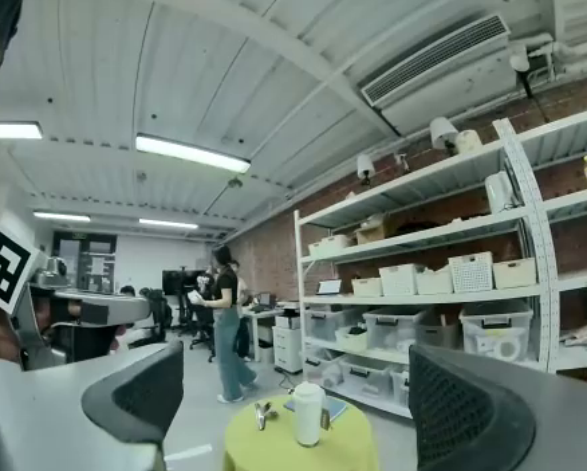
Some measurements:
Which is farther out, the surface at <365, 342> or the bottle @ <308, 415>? The surface at <365, 342>
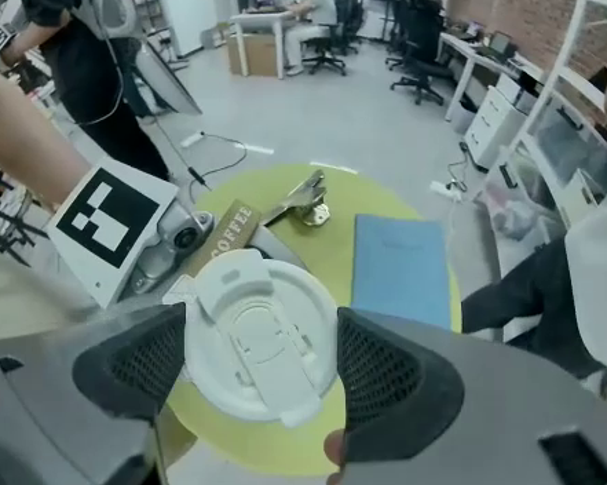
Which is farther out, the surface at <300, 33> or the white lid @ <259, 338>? The surface at <300, 33>
